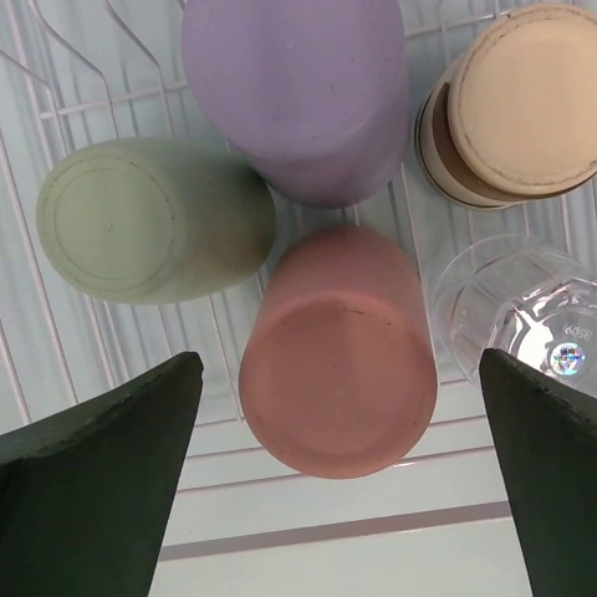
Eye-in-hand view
- Check whether the salmon-pink cup seen at (338,376) sits less than 2 cm away from the jaw tips. Format: JSON
- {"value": true}
- how far is the hand from the pale green cup seen at (148,220) at the finger tips
Measure in centimetres. Roughly is fine. Format: JSON
- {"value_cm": 8}
- fingertips to the tan-topped cup seen at (527,115), forward component along the tool axis only, in centimetres? Roughly is fine. Format: JSON
- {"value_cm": 8}
- How far ahead of your fingertips is the lavender plastic tumbler seen at (300,80), counting only the way the gripper faces, in centimetres? Roughly is fine. Format: JSON
- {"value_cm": 5}
- Would you need to slide right to line up with the lavender plastic tumbler seen at (300,80)? Format: JSON
- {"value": false}
- left or right of the gripper, the tan-topped cup seen at (527,115)? Format: JSON
- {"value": "right"}
